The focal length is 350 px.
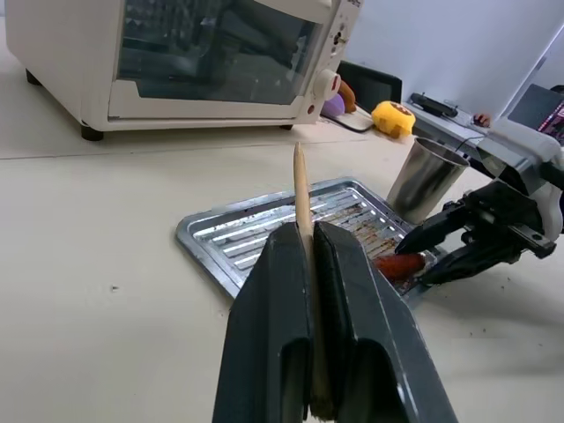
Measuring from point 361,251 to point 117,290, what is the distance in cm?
15.5

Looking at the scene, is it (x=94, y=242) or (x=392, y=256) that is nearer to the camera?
(x=94, y=242)

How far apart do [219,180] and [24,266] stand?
17.4 centimetres

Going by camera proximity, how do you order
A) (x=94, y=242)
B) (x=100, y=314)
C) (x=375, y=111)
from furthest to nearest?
(x=375, y=111) > (x=94, y=242) > (x=100, y=314)

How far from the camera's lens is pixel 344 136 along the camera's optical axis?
0.600 m

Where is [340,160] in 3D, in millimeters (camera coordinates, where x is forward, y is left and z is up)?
(489, -86, 74)

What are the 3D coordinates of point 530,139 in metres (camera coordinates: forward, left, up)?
(0.233, -0.170, 0.050)

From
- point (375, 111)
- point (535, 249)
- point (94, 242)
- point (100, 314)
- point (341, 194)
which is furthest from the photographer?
point (375, 111)

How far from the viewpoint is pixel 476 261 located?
0.880 feet

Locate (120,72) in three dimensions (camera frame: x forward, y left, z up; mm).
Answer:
(264, 120, 107)

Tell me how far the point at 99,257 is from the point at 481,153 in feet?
0.903

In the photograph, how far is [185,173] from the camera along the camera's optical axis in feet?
1.034

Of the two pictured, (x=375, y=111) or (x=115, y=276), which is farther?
(x=375, y=111)

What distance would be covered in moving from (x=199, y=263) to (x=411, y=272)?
0.170 metres

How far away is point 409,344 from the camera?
6.1 centimetres

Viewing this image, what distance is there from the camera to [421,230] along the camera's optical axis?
0.297 meters

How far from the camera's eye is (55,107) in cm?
33.4

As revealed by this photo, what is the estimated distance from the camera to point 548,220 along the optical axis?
0.261 metres

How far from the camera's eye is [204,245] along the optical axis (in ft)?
0.768

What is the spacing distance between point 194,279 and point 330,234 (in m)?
0.147

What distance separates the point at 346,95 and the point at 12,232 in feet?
2.180

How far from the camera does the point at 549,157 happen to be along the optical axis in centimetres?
22.6

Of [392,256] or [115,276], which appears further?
[392,256]
